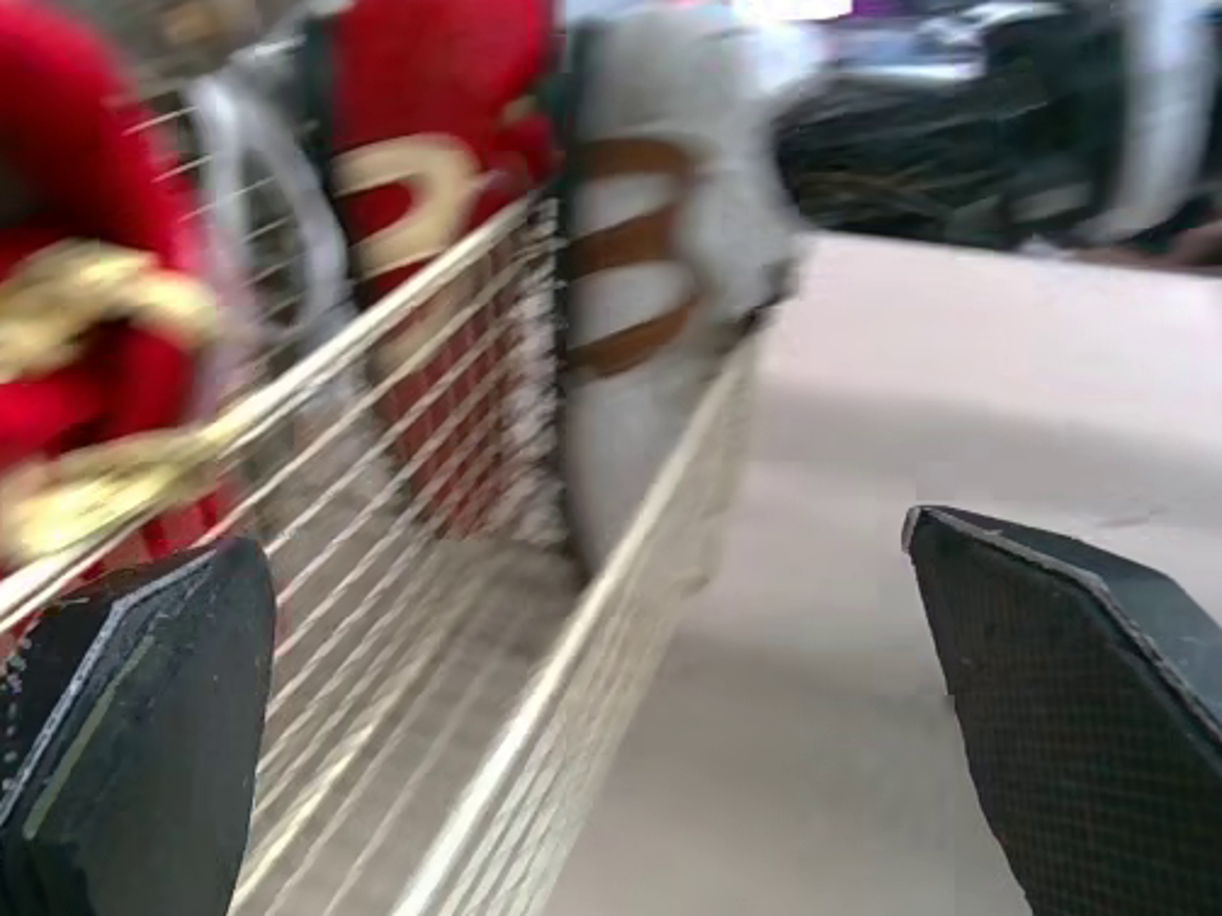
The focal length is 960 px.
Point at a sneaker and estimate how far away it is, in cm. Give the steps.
Location: (679, 222)
Opposite edges: (562, 286), (790, 286)
Size in the image = 790 - 562 = 228 px
True size ~ 6.2 cm
Distance from the camera = focal length * true size / size in the image = 960 * 6.2 / 228 = 26.1 cm
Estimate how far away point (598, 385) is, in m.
0.270
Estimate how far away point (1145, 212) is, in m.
0.246
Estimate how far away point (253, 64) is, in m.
0.252
